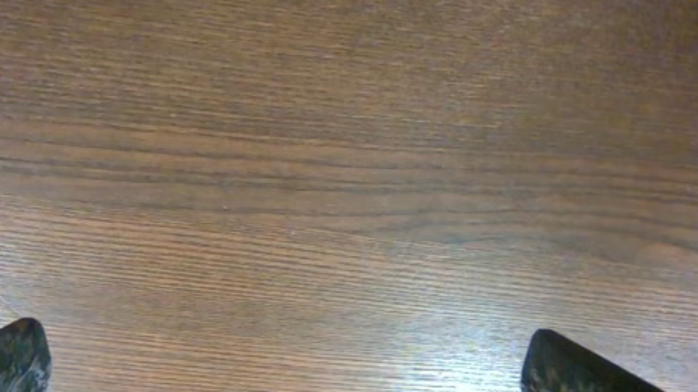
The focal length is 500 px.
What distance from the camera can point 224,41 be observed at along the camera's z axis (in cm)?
17.4

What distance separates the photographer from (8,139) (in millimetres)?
167

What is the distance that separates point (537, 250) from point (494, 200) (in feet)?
0.099

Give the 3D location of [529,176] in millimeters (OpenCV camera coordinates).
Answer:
(72, -8, 208)

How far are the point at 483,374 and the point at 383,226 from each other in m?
0.083

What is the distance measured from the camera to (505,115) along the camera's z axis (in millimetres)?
201

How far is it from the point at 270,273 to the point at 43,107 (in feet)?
0.345

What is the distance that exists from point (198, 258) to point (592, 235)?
163mm

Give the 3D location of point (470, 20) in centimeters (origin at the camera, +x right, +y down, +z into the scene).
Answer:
(4.5, -6.6, 18.9)

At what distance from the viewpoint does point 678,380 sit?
246mm

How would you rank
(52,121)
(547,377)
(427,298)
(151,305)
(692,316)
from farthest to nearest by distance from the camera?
(692,316) → (427,298) → (151,305) → (52,121) → (547,377)

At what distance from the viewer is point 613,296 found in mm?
229

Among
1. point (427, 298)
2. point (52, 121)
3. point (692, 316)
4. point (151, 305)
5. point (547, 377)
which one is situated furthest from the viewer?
point (692, 316)

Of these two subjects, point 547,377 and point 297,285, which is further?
point 297,285

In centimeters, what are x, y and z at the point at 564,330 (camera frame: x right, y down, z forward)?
(9.3, 5.8, 22.8)

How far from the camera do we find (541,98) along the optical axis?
20.2cm

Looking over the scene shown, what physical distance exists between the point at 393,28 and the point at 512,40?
0.047 metres

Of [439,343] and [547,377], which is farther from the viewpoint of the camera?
[439,343]

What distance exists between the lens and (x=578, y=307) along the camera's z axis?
22.7 cm

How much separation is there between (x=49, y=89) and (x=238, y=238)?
0.290 ft

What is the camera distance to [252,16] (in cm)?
17.4

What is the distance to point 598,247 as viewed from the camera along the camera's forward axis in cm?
22.2

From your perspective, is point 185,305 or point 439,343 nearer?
point 185,305
